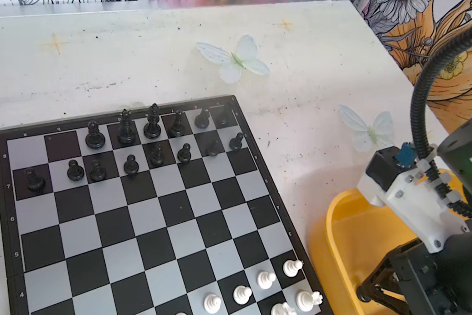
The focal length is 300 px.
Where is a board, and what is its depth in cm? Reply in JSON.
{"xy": [120, 247], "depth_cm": 29.5}
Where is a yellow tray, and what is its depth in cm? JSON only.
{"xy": [358, 231], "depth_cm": 39.3}
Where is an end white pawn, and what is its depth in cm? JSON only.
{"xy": [214, 300], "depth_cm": 27.8}
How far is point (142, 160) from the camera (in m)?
0.342
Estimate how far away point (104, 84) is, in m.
0.394
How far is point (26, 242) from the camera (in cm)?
27.7
